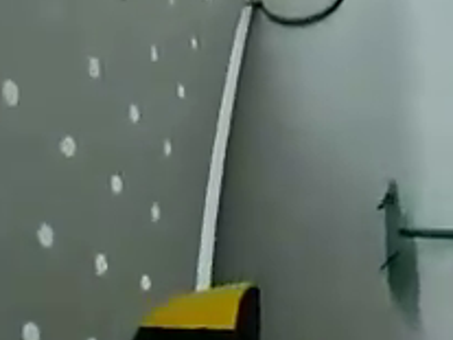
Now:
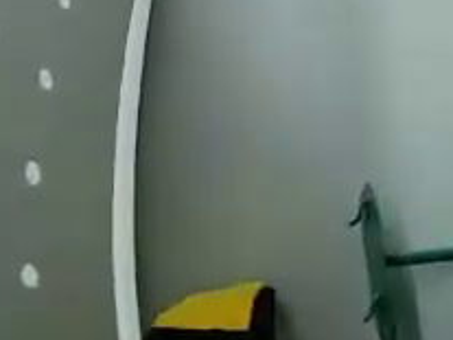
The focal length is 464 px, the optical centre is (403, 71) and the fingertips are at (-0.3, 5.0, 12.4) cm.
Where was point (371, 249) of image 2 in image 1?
[390, 225]
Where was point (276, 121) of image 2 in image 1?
[331, 149]
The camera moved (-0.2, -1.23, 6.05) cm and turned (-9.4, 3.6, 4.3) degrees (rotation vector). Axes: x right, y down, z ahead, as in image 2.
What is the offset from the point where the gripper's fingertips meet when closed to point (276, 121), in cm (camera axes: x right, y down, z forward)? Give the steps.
Same point in image 1: (331, 149)
Lens distortion: small
Without the rotation = (331, 149) rotated by (9.4, -3.6, -4.3) degrees = (305, 79)
Disparity in y = 79 − 121 = -42 px
Pixels from centre = 79 − 71 = 8 px
Depth = (focal length × move down − pixels from centre × move ahead) / disparity = (464 × (-1.23) − 8 × 6.05) / (-42) = (-570.72 − 48.4) / (-42) = -619.12 / (-42) = 14.7 cm
Right of the camera = (x − centre x) × depth / focal length = (276 − 403) × 14.7 / 464 = -4.0 cm
Down from the camera = (y − centre y) × depth / focal length = (121 − 71) × 14.7 / 464 = 1.6 cm
From the fingertips = (right, down, depth) − fingertips = (-4.0, 1.6, 14.7) − (-0.3, 5.0, 12.4) = (-3.7, -3.4, 2.3) cm
Would the fingertips close on that exact spot? no
